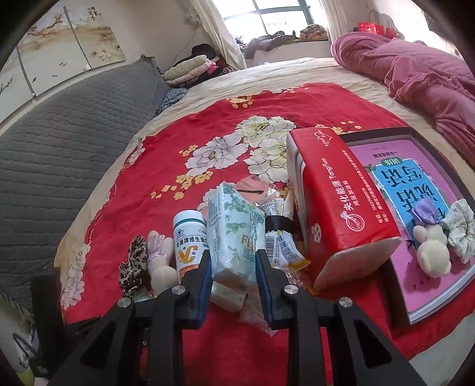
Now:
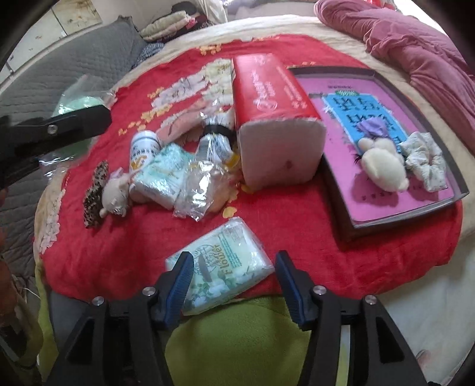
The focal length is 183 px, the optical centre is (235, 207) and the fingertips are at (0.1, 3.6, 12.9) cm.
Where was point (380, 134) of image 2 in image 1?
[432, 221]
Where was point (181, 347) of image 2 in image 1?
out of view
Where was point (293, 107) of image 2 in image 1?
[378, 222]
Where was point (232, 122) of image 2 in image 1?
[292, 211]
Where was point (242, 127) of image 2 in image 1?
[336, 255]
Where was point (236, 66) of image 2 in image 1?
[302, 149]
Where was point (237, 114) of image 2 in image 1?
[316, 223]
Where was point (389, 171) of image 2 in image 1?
[440, 262]
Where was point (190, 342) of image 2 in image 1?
out of view
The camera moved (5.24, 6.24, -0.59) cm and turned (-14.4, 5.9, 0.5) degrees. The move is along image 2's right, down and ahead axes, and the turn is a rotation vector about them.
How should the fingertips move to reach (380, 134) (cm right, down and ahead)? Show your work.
In image 1: (432, 221)
Lens distortion: too large to triangulate
Estimated depth ≈ 14.0 cm
Right of the camera ≈ 15.8 cm
Down from the camera ≈ -8.0 cm
From the fingertips = (right, down, depth) - fingertips = (15.8, -8.0, 14.0) - (0.1, 3.6, 12.9) = (15.7, -11.6, 1.1) cm
Would the fingertips close on that exact spot? no
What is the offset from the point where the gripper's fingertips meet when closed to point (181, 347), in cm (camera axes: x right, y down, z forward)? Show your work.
In image 1: out of view, so can't triangulate
Estimated depth ≈ 11.9 cm
Right of the camera ≈ -4.7 cm
Down from the camera ≈ 12.1 cm
From the fingertips = (right, down, depth) - fingertips = (-4.7, 12.1, 11.9) - (0.1, 3.6, 12.9) = (-4.8, 8.5, -1.0) cm
Would the fingertips close on that exact spot? no
